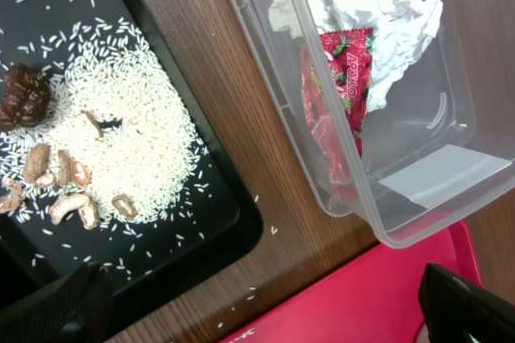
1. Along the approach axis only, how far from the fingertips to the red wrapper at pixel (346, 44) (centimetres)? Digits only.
19.8
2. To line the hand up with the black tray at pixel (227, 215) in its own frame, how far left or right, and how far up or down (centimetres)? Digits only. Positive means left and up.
(+3.4, -9.0)
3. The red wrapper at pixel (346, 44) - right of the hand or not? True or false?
true
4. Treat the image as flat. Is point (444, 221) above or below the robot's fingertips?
above
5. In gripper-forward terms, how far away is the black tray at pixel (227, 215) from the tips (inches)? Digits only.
6.4
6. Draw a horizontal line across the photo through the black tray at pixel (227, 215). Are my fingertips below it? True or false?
true
